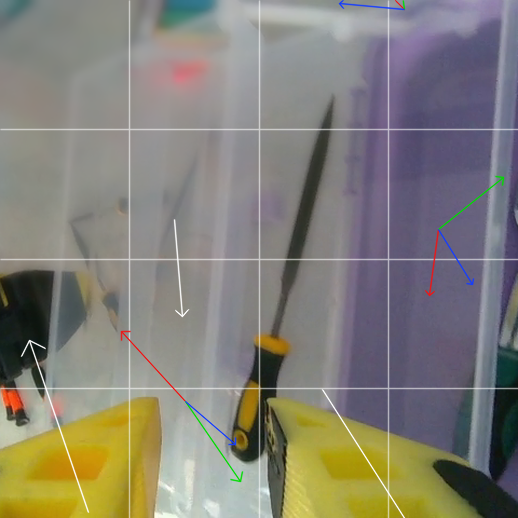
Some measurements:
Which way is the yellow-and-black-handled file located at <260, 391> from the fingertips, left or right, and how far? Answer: Right by 24 millimeters.
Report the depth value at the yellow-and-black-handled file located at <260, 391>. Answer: 195 millimeters.
